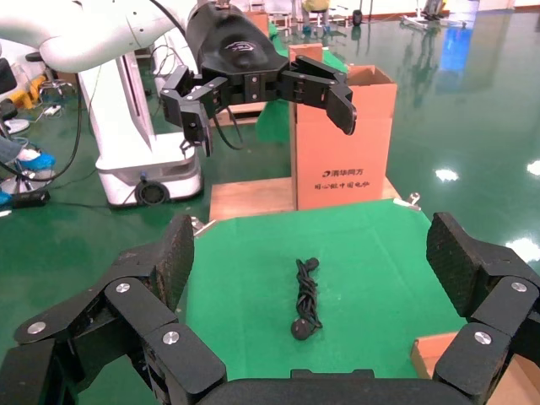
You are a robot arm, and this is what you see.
Query: the surface at <33, 255> further from lens than the surface at <344, 348>
Result: yes
Query: What's the camera depth reading for the surface at <494, 196>? Tell me briefly.
Result: Estimated at 100.9 cm.
Query: What's the depth of the surface at <429, 185> in this frame? Answer in a sentence.
Result: It's roughly 108.2 cm from the lens.
Query: If I'm looking through this camera, how far away is the surface at <530, 170>? Tell me briefly.
Result: Around 111.5 cm.
Query: Distance of the surface at <425, 181> from the lens? Tell me briefly.
Result: Close to 110.3 cm.
Query: Find the depth of the surface at <49, 283>. Answer in a sentence.
Result: It's 114.4 cm away.
Query: Measure how far the surface at <530, 170> and the surface at <33, 255> are from each other. Tell me briefly.
Result: About 164.6 cm, straight-line.
